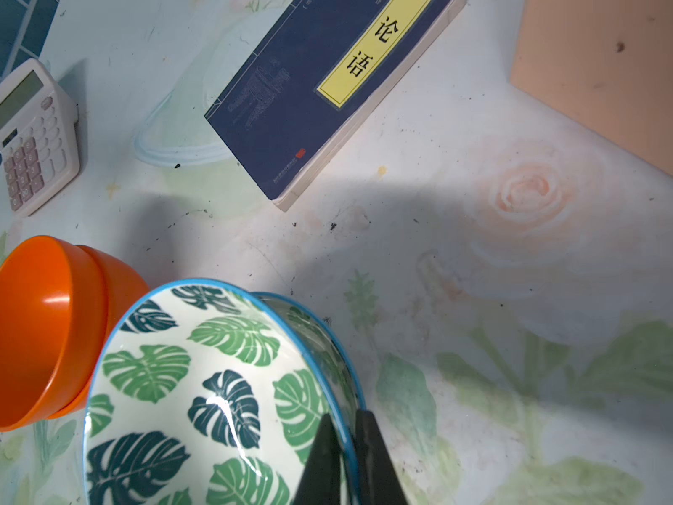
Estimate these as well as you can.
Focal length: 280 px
Estimate the camera's range to pixel <546, 438>. Report lengths in centimeters. Just the number.
13.6
Which of pixel <529, 227> and pixel <28, 261> is the camera farther from?
pixel <28, 261>
depth from camera for the leaf-print bowl @ <177, 384>
Report lengths in centimeters. Just the number.
14.2
